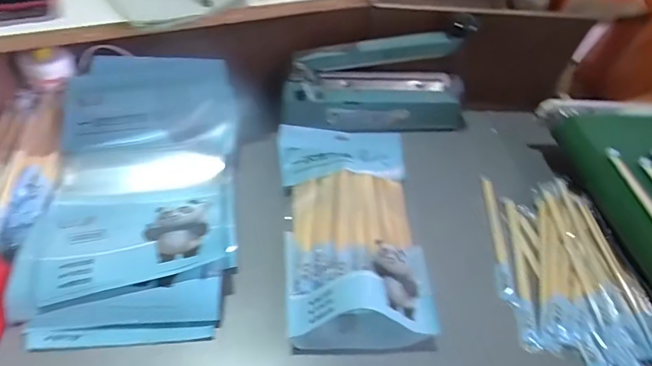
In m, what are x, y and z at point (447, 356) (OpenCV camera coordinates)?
(0.165, 0.236, 0.545)

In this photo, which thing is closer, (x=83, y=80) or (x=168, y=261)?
(x=168, y=261)

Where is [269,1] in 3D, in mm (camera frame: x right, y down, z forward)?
(-75, -243, 536)

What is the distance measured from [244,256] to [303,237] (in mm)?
113

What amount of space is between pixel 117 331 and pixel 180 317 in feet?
0.224

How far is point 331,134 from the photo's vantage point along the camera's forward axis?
2.111 ft

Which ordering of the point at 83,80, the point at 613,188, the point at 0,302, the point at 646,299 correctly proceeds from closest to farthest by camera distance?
the point at 0,302 → the point at 646,299 → the point at 613,188 → the point at 83,80

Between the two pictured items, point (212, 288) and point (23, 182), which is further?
point (23, 182)

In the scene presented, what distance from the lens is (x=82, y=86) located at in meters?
0.587

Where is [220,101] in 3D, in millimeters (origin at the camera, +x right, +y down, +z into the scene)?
(-157, -121, 596)

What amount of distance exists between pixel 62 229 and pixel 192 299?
170 mm

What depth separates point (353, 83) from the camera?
62.5cm

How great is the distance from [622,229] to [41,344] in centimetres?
68.1

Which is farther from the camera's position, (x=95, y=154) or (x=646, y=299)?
(x=95, y=154)

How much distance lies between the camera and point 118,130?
0.555 m

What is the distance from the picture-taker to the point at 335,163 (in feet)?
1.848

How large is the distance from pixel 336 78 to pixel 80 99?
1.232 ft

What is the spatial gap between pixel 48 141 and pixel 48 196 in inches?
3.37

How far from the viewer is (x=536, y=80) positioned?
2.737 feet

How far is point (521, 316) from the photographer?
463 millimetres

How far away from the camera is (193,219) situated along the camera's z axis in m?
0.478

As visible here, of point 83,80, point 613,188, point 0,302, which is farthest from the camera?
point 83,80

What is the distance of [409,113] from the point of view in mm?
643
